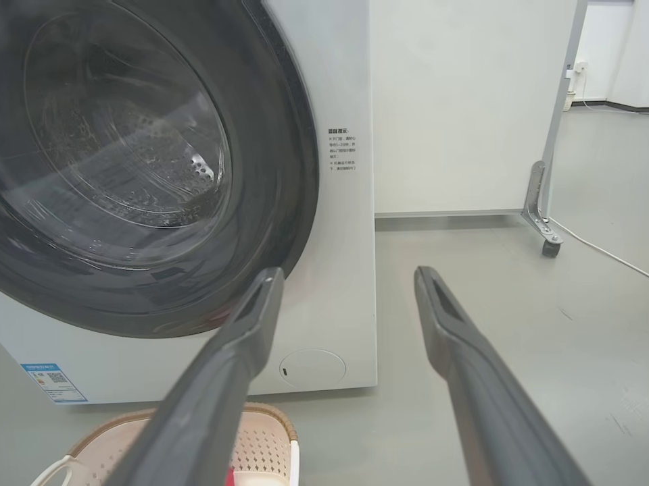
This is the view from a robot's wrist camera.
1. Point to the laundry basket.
column 259, row 442
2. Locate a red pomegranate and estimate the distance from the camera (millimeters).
not in the image
